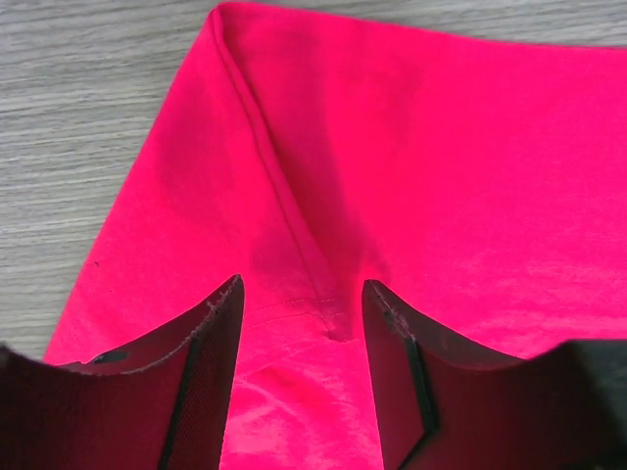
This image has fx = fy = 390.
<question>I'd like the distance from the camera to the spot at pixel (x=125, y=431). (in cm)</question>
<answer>5.6 cm</answer>
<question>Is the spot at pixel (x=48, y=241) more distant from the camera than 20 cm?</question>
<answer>no</answer>
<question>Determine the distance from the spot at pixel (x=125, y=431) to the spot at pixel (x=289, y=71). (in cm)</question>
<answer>11.8 cm</answer>
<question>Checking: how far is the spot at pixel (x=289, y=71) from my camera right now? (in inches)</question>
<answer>5.3 in</answer>
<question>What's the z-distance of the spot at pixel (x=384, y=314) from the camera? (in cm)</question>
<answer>10.3 cm</answer>
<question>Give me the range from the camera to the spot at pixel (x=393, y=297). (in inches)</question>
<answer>4.7 in</answer>
